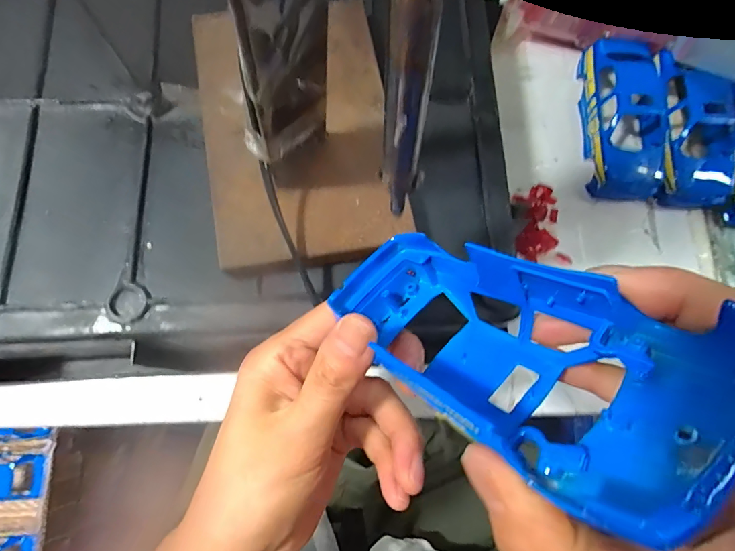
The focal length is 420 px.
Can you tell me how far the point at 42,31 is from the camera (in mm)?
255

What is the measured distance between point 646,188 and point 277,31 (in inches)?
12.60

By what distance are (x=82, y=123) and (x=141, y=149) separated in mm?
39

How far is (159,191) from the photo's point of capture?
234 mm

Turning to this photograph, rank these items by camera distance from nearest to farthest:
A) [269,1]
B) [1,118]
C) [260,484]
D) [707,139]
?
[269,1]
[260,484]
[1,118]
[707,139]

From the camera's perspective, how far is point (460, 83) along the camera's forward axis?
9.97 inches

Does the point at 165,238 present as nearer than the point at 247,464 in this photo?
No

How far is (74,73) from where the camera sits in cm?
25.1

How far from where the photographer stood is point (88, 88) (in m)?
0.250

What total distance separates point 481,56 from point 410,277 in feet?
0.523

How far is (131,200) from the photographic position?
23.0 centimetres

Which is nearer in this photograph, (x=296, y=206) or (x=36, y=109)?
(x=296, y=206)

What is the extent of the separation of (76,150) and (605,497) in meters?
0.285

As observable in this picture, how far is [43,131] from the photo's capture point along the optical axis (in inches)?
9.43

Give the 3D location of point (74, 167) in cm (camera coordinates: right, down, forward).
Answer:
(-16.3, -6.0, 23.3)

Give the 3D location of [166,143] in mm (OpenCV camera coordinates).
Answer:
(-115, -76, 241)

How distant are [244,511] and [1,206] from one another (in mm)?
212

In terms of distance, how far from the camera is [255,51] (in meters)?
0.129

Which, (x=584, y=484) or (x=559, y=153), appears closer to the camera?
(x=584, y=484)

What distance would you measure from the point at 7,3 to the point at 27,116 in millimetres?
82

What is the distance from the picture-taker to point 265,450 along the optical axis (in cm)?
15.4

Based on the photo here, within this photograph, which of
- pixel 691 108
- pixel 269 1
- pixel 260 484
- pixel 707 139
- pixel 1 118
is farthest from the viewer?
pixel 707 139

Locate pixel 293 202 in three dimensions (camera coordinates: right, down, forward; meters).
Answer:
(-0.038, -0.037, 0.215)
